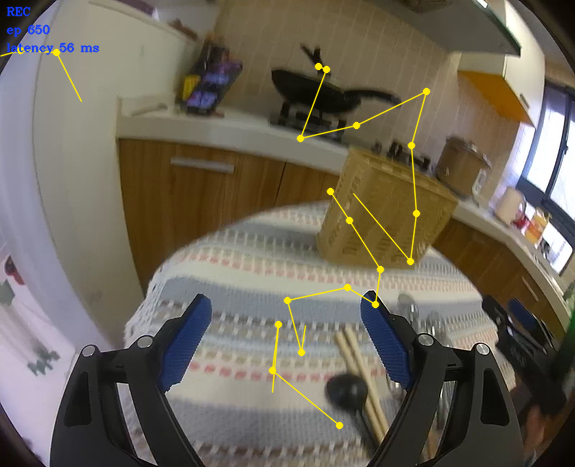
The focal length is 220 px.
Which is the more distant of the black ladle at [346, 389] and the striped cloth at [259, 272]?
The striped cloth
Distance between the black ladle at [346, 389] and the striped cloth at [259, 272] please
6.3 inches
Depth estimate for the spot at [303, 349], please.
7.5 inches
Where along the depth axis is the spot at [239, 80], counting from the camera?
30.2 inches
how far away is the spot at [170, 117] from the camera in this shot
13.8 inches
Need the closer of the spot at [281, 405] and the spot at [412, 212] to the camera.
The spot at [281, 405]
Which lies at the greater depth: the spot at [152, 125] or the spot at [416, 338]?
The spot at [152, 125]
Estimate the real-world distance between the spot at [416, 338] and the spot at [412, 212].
9.0 inches
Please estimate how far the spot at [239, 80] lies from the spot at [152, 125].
24.3 inches
